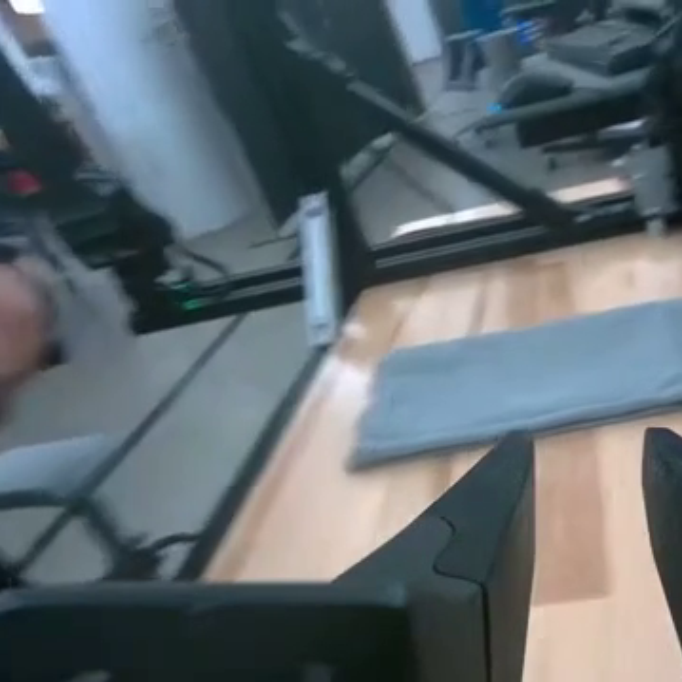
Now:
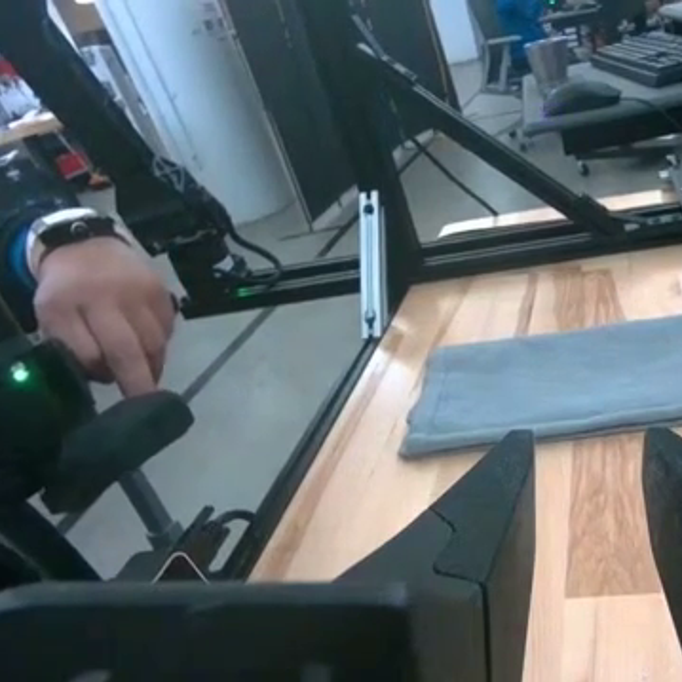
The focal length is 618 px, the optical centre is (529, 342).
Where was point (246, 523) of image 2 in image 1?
[188, 546]
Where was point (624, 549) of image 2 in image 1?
[572, 554]
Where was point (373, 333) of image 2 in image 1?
[322, 340]
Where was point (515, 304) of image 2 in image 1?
[469, 303]
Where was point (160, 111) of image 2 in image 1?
[114, 122]
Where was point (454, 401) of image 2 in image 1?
[408, 406]
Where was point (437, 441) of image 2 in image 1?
[390, 449]
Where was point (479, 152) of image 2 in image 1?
[431, 150]
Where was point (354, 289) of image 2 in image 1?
[300, 296]
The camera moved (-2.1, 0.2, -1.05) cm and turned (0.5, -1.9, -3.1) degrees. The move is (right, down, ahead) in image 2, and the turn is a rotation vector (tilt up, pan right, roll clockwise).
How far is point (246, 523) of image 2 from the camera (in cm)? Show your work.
Same point in image 1: (188, 546)
Lens distortion: small
Corrected for the turn = (188, 546) rotated by (-0.5, 1.9, 3.1) degrees = (203, 530)
Parallax in x = 203 - 246 = -43 px
Pixels from centre = 203 - 529 = -326 px
Depth = (focal length · move right - pixels from centre · move ahead) / parallax = (618 · (-2.1) - (-326) · (-1.05)) / (-43) = (-1297.8 - 342.3) / (-43) = -1640.1 / (-43) = 38.1 cm
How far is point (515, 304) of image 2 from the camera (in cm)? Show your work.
Same point in image 1: (469, 303)
Lens distortion: small
Corrected for the turn = (469, 303) rotated by (-0.5, 1.9, 3.1) degrees = (492, 306)
Parallax in x = 492 - 515 = -23 px
Pixels from centre = 492 - 529 = -37 px
Depth = (focal length · move right - pixels from centre · move ahead) / parallax = (618 · (-2.1) - (-37) · (-1.05)) / (-23) = (-1297.8 - 38.85) / (-23) = -1336.65 / (-23) = 58.1 cm
